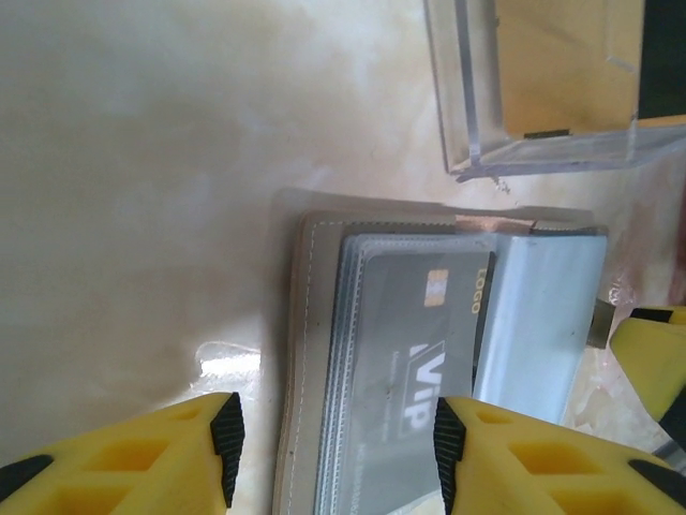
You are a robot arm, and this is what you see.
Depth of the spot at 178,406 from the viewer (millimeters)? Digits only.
82
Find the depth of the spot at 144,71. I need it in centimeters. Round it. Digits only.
8
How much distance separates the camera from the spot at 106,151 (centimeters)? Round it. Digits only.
8
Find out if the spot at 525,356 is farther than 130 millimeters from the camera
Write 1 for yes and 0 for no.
1
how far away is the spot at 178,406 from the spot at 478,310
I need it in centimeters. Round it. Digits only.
10
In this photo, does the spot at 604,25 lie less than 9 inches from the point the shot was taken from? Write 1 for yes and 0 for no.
1
